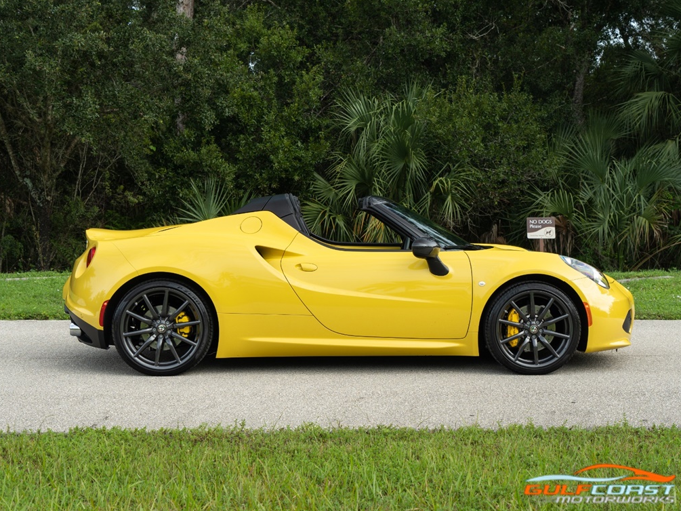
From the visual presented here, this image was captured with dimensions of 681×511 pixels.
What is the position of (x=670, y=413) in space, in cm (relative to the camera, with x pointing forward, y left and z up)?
(466, -194, -93)

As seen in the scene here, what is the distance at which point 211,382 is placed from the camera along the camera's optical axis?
5.66m

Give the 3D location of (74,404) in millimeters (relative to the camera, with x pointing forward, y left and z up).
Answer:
(5007, 1679, -942)

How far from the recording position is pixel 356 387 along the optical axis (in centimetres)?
545

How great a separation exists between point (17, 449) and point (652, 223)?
13.4 m

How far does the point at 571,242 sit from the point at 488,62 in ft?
20.2

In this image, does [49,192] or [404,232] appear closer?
[404,232]

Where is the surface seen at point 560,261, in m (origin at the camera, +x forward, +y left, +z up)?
(5.88, -1.62, -0.04)

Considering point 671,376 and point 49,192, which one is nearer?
point 671,376

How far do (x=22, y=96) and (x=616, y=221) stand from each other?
1181cm

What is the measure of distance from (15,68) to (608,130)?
477 inches

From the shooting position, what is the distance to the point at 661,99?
661 inches

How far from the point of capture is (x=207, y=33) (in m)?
16.7

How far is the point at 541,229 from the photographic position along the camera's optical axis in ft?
34.7

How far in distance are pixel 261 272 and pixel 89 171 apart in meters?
13.9

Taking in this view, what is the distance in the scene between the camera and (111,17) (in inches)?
642

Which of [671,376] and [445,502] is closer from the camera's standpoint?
[445,502]

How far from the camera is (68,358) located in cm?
665

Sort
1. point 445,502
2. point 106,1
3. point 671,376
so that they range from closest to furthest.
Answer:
point 445,502
point 671,376
point 106,1

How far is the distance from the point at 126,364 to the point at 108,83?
10668 millimetres

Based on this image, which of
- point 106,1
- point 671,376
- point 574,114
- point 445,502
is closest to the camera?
point 445,502

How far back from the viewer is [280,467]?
3.53 metres

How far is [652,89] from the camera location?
17331 mm
